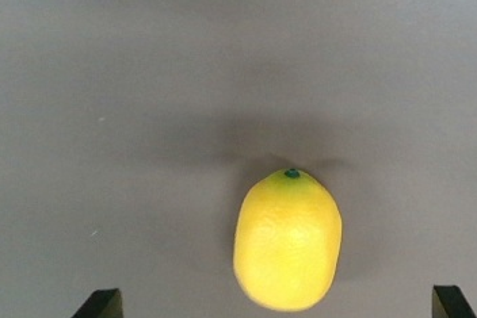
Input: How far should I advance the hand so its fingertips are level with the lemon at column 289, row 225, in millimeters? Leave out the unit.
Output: 108
